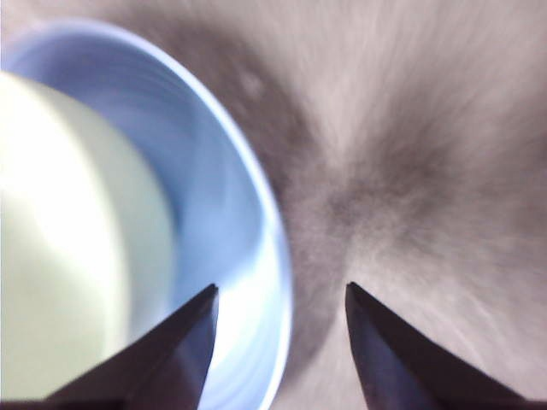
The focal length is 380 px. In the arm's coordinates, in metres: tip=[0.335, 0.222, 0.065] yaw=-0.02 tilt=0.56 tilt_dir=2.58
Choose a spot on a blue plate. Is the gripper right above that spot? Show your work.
Blue plate: pixel (231, 213)
Spot straight below the gripper: (320, 273)
Error right in the image ≈ -0.032 m
Error up in the image ≈ 0.022 m
Image right, in the arm's axes = (cos(yaw), sin(yaw)) = (cos(-0.02), sin(-0.02)) = (1.000, -0.020)
Image up, in the arm's axes = (-sin(yaw), cos(yaw)) = (0.020, 1.000)
Move = error right · image right + error up · image up = -0.032 · (1.000, -0.020) + 0.022 · (0.020, 1.000) = (-0.032, 0.023) m
Goal = tip + move = (0.335, 0.222) + (-0.032, 0.023) = (0.303, 0.245) m
Length of the move = √((-0.032)² + 0.023²) = 0.039 m
Lined up (within 0.02 m)? 0.039 ≥ 0.02, so no
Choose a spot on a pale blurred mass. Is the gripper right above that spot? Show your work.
Pale blurred mass: pixel (68, 256)
Spot straight below the gripper: (320, 273)
Error right in the image ≈ -0.078 m
Error up in the image ≈ 0.007 m
Image right, in the arm's axes = (cos(yaw), sin(yaw)) = (cos(-0.02), sin(-0.02)) = (1.000, -0.020)
Image up, in the arm's axes = (-sin(yaw), cos(yaw)) = (0.020, 1.000)
Move = error right · image right + error up · image up = -0.078 · (1.000, -0.020) + 0.007 · (0.020, 1.000) = (-0.078, 0.009) m
Goal = tip + move = (0.335, 0.222) + (-0.078, 0.009) = (0.257, 0.231) m
Length of the move = √((-0.078)² + 0.009²) = 0.079 m
Lined up (within 0.02 m)? 0.079 ≥ 0.02, so no
